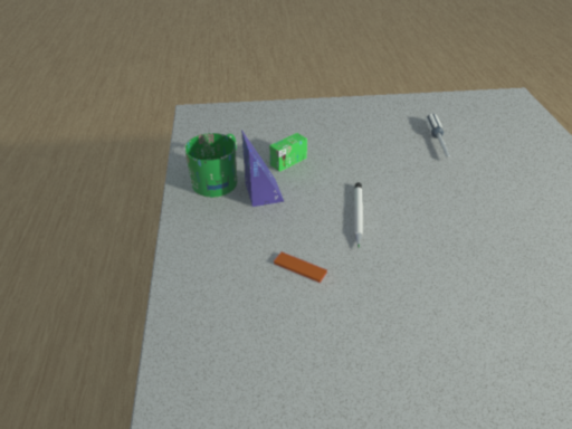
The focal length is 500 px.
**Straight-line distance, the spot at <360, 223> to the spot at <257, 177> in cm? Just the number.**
15

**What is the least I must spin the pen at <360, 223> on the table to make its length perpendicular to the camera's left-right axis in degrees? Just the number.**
6

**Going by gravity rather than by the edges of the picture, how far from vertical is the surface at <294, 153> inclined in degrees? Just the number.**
0

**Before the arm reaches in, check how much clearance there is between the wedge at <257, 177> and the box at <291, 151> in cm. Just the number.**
2

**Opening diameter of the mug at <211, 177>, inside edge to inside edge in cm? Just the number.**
7

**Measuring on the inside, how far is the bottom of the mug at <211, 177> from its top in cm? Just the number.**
6

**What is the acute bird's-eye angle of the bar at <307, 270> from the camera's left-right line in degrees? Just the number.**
29

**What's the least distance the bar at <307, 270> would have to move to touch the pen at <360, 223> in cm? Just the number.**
6

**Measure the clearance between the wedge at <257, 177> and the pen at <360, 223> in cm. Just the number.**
10

